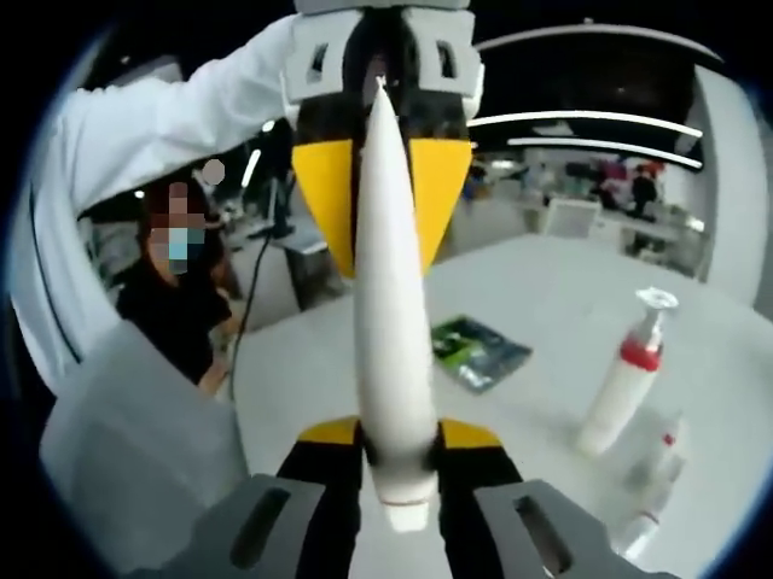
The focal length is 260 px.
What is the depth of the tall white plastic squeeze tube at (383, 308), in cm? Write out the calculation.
Physical span ≈ 2.2 cm
Edge pixels: (356, 311), (424, 306)
Span in the image = √((424 − 356)² + (311 − 306)²) = 68 px
Distance from the camera = focal length × physical span ÷ span in the image = 260 × 2.2 ÷ 68 = 8.4 cm
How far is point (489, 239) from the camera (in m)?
2.582
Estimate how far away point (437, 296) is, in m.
0.533
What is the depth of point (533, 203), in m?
2.221
